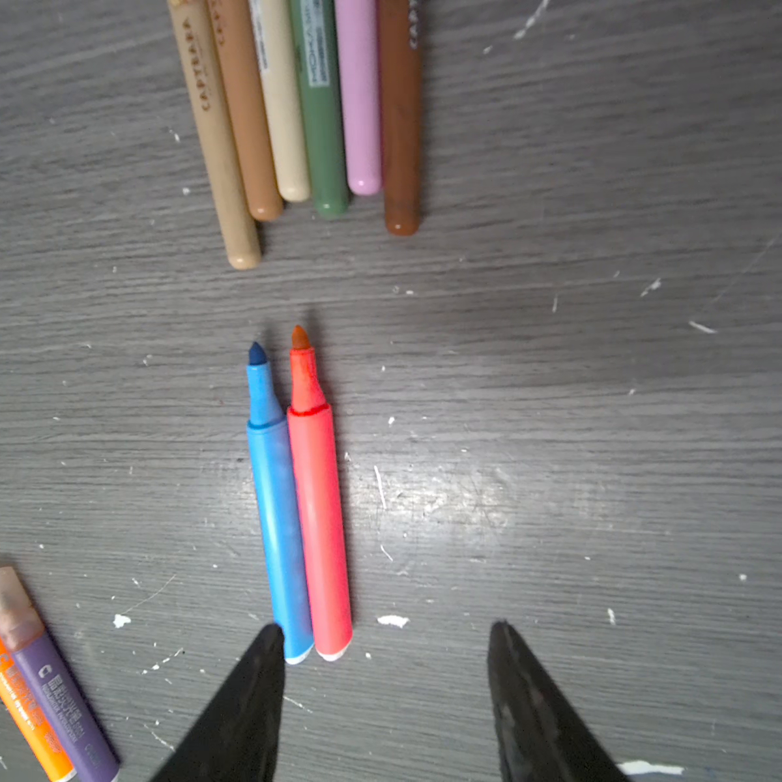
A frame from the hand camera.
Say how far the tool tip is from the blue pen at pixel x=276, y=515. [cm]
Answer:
7.4 centimetres.
